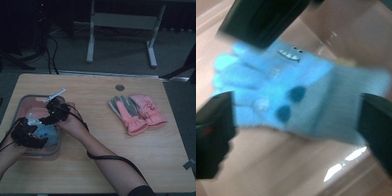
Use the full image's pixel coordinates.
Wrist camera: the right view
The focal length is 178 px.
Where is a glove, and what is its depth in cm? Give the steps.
Location: (287, 95)
Edges: (292, 133), (305, 51)
Size in pixels = sqrt((305 - 292)^2 + (133 - 51)^2) = 83 px
Real size: about 7.4 cm
Distance = focal length * real size / size in pixels = 178 * 7.4 / 83 = 15.9 cm
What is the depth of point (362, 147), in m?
0.151
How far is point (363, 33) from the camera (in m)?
0.131
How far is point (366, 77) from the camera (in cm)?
13.1
